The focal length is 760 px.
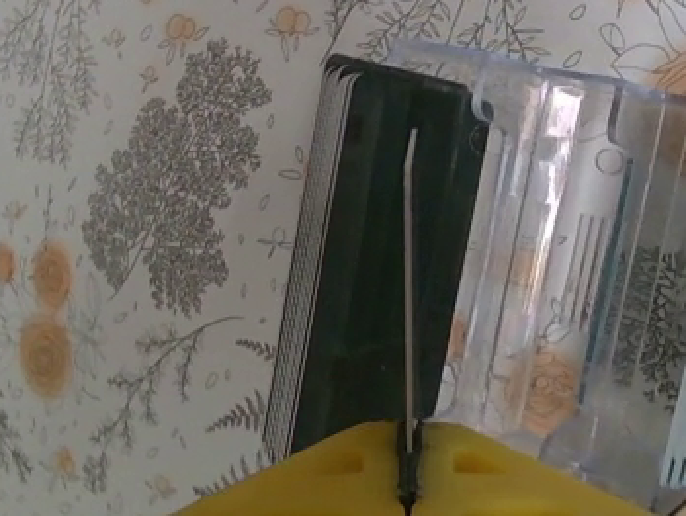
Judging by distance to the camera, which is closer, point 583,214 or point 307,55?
point 583,214

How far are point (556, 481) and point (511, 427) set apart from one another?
0.647 feet

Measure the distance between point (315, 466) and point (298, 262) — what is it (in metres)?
0.085

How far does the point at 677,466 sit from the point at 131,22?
0.288 meters

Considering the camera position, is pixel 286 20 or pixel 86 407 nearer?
pixel 286 20

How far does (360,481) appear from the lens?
0.257 feet

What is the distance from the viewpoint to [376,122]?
0.155 m

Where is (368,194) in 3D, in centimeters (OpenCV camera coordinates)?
(0.5, -1.3, 15.8)

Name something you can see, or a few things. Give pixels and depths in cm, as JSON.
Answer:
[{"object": "dark card", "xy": [368, 243], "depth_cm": 16.3}]

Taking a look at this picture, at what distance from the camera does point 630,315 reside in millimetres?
241

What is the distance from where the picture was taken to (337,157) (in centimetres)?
15.1

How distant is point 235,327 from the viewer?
329 millimetres

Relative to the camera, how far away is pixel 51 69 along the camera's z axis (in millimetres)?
378

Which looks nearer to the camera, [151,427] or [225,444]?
[225,444]

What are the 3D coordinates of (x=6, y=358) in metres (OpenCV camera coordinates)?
(-0.175, 0.052, 0.414)

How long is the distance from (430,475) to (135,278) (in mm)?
298

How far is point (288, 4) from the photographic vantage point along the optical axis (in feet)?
0.985

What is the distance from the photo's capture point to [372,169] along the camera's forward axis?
158 mm
